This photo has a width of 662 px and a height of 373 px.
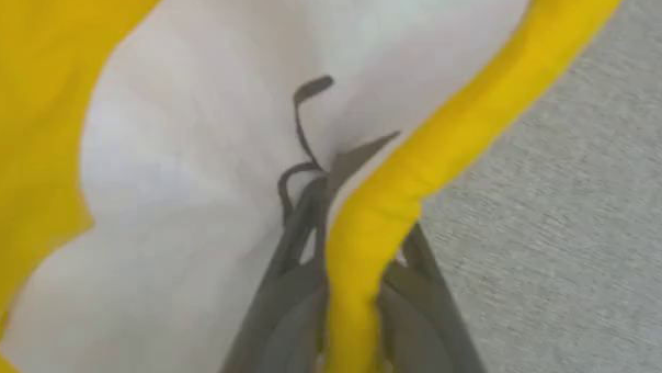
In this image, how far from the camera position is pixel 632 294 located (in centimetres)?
17.5

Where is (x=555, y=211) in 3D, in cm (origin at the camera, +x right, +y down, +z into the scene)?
(6.6, 0.7, 16.0)

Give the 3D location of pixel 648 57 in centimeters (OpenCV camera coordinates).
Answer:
(9.7, -3.9, 16.1)

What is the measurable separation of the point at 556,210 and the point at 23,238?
0.14 metres

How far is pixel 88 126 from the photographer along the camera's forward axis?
119mm

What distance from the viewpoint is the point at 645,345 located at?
18.1 cm

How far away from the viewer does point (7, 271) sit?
120 mm

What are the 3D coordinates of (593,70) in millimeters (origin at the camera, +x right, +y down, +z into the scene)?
(77, -34, 155)

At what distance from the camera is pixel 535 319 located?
0.17 m

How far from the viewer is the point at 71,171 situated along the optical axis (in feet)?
0.39

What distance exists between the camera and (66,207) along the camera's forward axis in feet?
0.40

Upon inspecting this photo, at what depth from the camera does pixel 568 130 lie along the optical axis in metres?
0.16

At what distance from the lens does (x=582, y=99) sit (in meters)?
0.16
